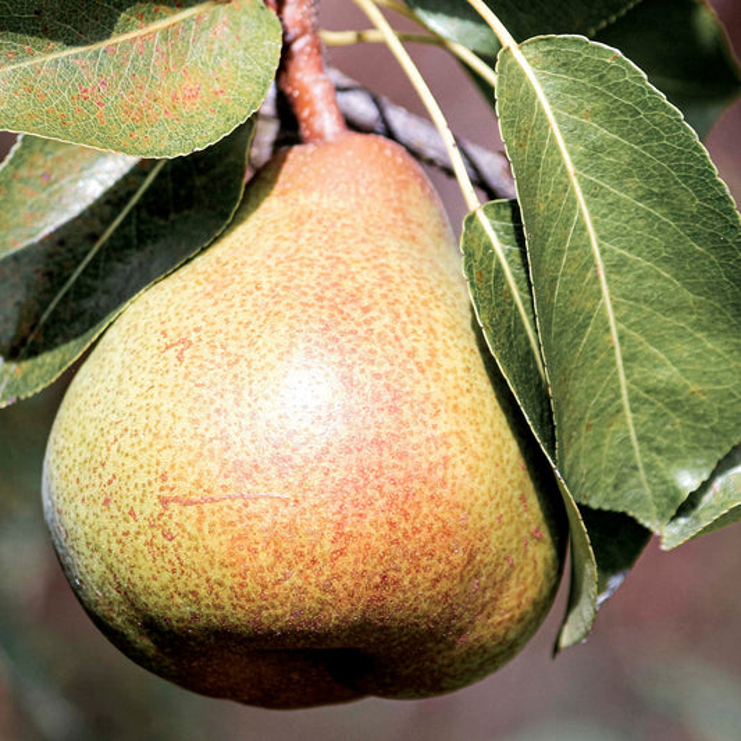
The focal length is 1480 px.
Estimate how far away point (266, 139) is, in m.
0.268
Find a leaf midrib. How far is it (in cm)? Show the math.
Pixel: (594, 249)
Edge pixels: (515, 45), (648, 491)
Span in pixels = √((648 − 515)² + (491 − 45)²) = 465 px
Physical span ≈ 7.0 cm
Distance from the camera = focal length × physical span / span in pixels = 1480 × 7.0 / 465 = 22.3 cm
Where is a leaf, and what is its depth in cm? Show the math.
Pixel: (523, 371)
Edge pixels: (485, 205), (585, 634)
Span in pixels = √((585 − 485)² + (634 − 205)²) = 441 px
Physical span ≈ 6.6 cm
Distance from the camera = focal length × physical span / span in pixels = 1480 × 6.6 / 441 = 22.1 cm
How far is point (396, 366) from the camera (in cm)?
21.2
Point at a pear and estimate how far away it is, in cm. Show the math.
Pixel: (306, 455)
Edge pixels: (302, 705), (310, 146)
Span in pixels = √((310 − 302)² + (705 − 146)²) = 559 px
Physical span ≈ 8.1 cm
Distance from the camera = focal length × physical span / span in pixels = 1480 × 8.1 / 559 = 21.4 cm
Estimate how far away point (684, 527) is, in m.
0.218
